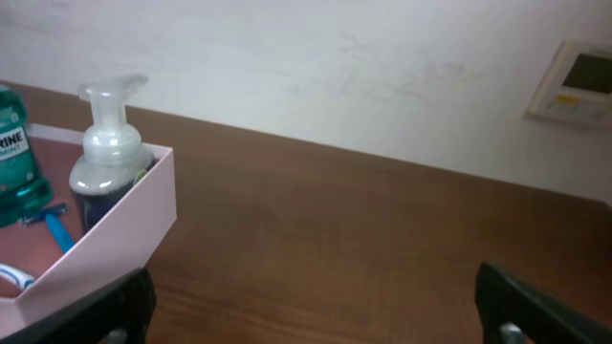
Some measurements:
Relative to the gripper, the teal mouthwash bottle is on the left.
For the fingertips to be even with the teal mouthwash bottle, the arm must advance 21.0 centimeters.
